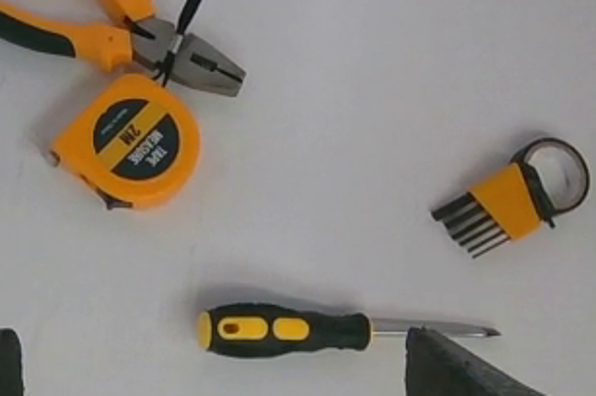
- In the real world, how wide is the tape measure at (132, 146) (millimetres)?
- 60 mm
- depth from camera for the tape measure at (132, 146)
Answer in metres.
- 0.355 m
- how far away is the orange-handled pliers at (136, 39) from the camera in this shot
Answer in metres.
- 0.370 m
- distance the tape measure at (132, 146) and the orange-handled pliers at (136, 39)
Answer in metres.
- 0.057 m
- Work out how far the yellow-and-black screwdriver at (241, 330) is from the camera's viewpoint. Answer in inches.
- 13.5 in
